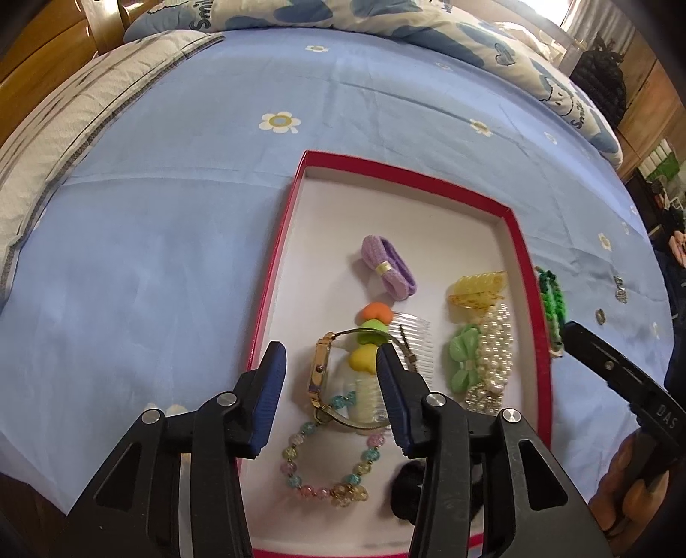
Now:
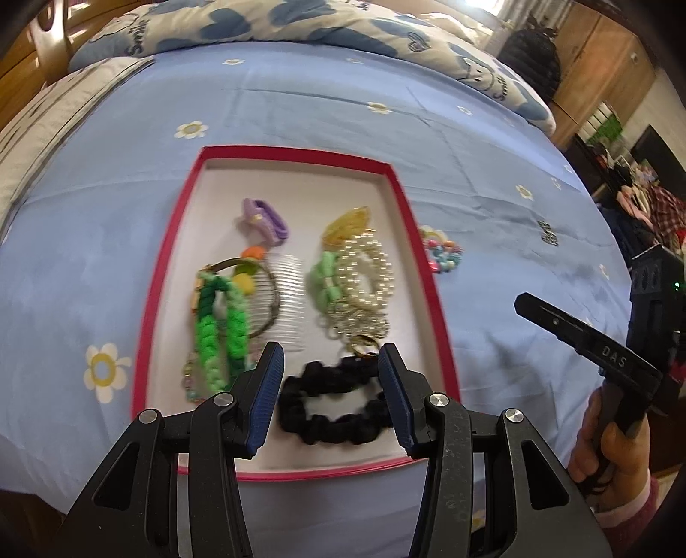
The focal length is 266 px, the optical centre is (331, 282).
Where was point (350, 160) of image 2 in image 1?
[474, 197]
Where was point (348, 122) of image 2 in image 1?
[456, 141]
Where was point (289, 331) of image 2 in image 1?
hidden
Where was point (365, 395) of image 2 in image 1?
hidden
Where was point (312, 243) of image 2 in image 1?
[437, 300]
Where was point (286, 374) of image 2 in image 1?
[402, 457]
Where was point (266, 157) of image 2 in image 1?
[382, 176]
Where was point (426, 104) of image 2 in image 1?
[520, 128]
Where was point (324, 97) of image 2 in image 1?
[426, 106]
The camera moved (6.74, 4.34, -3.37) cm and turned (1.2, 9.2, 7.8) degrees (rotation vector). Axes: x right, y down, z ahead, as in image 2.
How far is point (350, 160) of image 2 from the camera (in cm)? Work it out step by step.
Same point in image 1: (474, 197)
Lens distortion: too large to triangulate
Depth by eye ≈ 27.4 cm
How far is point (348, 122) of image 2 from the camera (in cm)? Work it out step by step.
Same point in image 1: (456, 141)
Lens distortion: too large to triangulate
Depth by eye ≈ 35.1 cm
